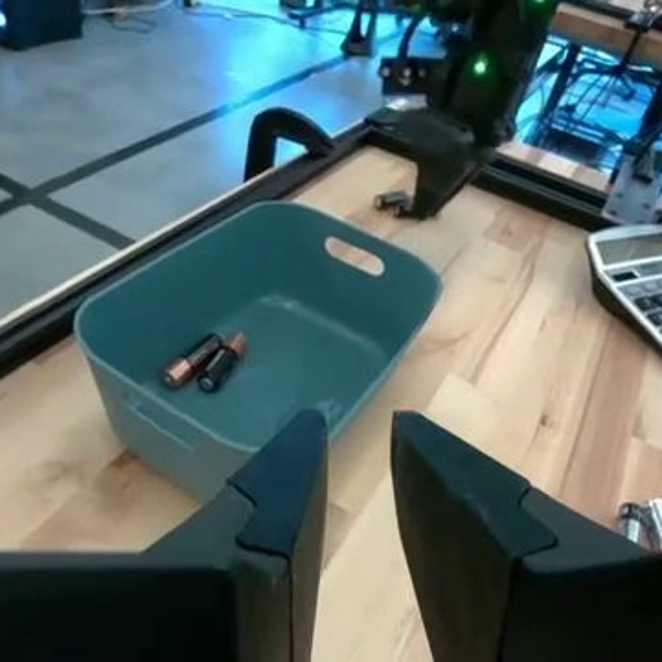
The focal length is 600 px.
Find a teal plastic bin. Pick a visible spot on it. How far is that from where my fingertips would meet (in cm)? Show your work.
Where the fingertips would meet: pixel (362, 443), depth: about 11.0 cm
Teal plastic bin: pixel (254, 278), depth: about 44.4 cm
Forward = object depth - fingertip depth = 44.4 - 11.0 = 33.4 cm
Right of the fingertips: about -4.9 cm
Down from the fingertips: about -6.4 cm
Total distance = sqrt(forward^2 + right^2 + down^2) = sqrt(33.4^2 + (-4.9)^2 + (-6.4)^2) = 34.4 cm
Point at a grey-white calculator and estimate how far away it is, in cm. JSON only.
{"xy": [651, 287], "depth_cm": 54.0}
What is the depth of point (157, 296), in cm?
36.3
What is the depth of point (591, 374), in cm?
46.7
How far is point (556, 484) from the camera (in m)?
0.378
